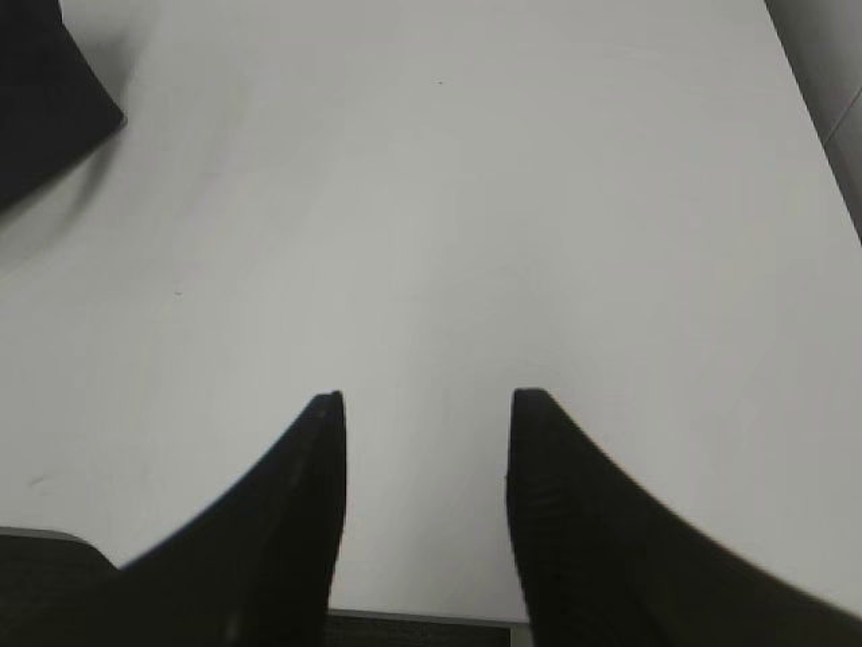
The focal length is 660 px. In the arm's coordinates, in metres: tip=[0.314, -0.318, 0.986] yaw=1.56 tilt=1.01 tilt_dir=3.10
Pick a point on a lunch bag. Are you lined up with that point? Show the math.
Lunch bag: pixel (47, 95)
Where the gripper would land if lowered vertically: (398, 617)
Gap right in the image ≈ -0.217 m
Gap up in the image ≈ 0.286 m
Image right, in the arm's axes = (cos(yaw), sin(yaw)) = (cos(1.56), sin(1.56)) = (0.011, 1.000)
Image up, in the arm's axes = (-sin(yaw), cos(yaw)) = (-1.000, 0.011)
Move = gap right * image right + gap up * image up = -0.217 * (0.011, 1.000) + 0.286 * (-1.000, 0.011) = (-0.288, -0.214) m
New position = tip + move = (0.314, -0.318) + (-0.288, -0.214) = (0.026, -0.532) m
Length of the move = sqrt((-0.288)^2 + (-0.214)^2) = 0.359 m
Lined up (within 0.02 m)? 0.359 >= 0.02, so no
